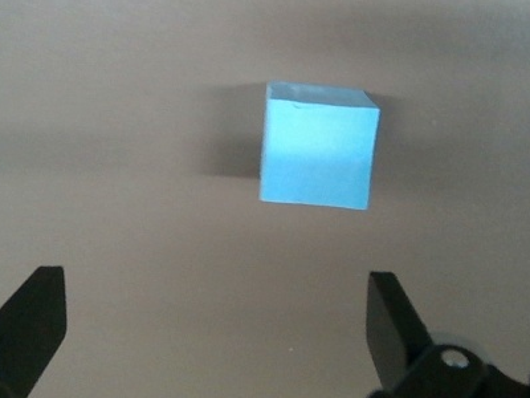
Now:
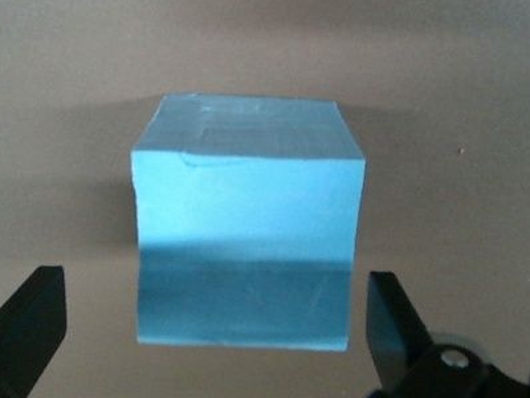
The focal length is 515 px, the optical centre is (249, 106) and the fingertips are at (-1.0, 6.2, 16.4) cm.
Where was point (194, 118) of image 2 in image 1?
[290, 91]
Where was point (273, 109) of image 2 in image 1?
[329, 90]
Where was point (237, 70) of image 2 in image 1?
[309, 71]
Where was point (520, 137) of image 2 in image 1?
[467, 117]
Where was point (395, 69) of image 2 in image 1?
[396, 74]
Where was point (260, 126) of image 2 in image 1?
[325, 95]
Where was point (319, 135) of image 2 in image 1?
[356, 100]
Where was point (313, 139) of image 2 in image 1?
[352, 101]
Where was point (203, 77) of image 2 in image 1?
[290, 73]
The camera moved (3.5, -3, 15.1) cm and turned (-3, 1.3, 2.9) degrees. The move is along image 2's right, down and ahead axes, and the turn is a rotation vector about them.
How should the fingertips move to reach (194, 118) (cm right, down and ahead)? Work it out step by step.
Match in image 1: (290, 91)
Lens distortion: small
With the camera's turn undone = (290, 91) rotated by (3, -1.3, -2.9) degrees = (277, 62)
Disparity in x = 277 − 194 = 83 px
Pixels from centre = 277 − 249 = 28 px
Depth = (focal length × move right − pixels from centre × move ahead) / disparity = (515 × 3.5 − 28 × 15.1) / 83 = (1802.5 − 422.8) / 83 = 1379.7 / 83 = 16.6 cm
Right of the camera = (x − centre x) × depth / focal length = (194 − 249) × 16.6 / 515 = -1.8 cm
Down from the camera = (y − centre y) × depth / focal length = (118 − 106) × 16.6 / 515 = 0.4 cm
From the fingertips = (right, down, depth) − fingertips = (-1.8, 0.4, 16.6) − (-1.0, 6.2, 16.4) = (-0.8, -5.8, 0.2) cm
Would the fingertips close on that exact spot? no
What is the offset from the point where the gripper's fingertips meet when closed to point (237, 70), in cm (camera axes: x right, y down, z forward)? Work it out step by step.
Match in image 1: (309, 71)
Lens distortion: small
With the camera's turn undone = (309, 71) rotated by (3, -1.3, -2.9) degrees = (295, 41)
Disparity in x = 295 − 237 = 58 px
Pixels from centre = 295 − 249 = 46 px
Depth = (focal length × move right − pixels from centre × move ahead) / disparity = (515 × 3.5 − 46 × 15.1) / 58 = (1802.5 − 694.6) / 58 = 1107.9 / 58 = 19.1 cm
Right of the camera = (x − centre x) × depth / focal length = (237 − 249) × 19.1 / 515 = -0.4 cm
Down from the camera = (y − centre y) × depth / focal length = (70 − 106) × 19.1 / 515 = -1.3 cm
From the fingertips = (right, down, depth) − fingertips = (-0.4, -1.3, 19.1) − (-1.0, 6.2, 16.4) = (0.6, -7.5, 2.7) cm
Would the fingertips close on that exact spot? no
